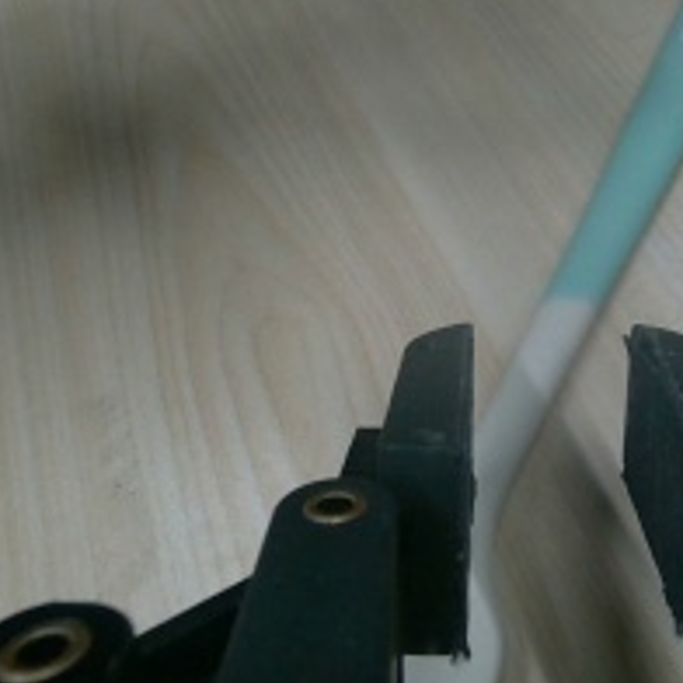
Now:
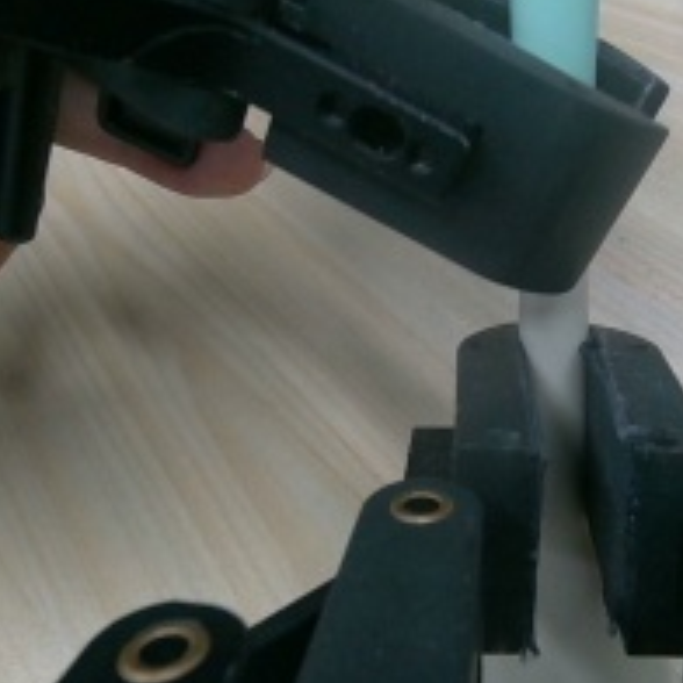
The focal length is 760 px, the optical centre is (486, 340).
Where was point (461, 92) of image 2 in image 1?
moved
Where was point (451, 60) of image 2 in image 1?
moved
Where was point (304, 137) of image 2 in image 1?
moved
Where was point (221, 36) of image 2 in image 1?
moved
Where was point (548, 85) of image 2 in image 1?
moved
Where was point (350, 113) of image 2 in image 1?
moved
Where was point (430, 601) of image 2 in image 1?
on the gripper
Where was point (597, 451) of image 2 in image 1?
on the gripper
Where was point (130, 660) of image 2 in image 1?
on the gripper
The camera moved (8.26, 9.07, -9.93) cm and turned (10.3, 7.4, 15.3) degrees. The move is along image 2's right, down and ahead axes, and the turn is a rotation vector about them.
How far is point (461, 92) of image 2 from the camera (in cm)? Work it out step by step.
Match in image 1: it moved, so can't triangulate
Estimated depth ≈ 6.5 cm
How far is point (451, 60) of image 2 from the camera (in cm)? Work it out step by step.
Match in image 1: it moved, so can't triangulate
Estimated depth ≈ 6.5 cm
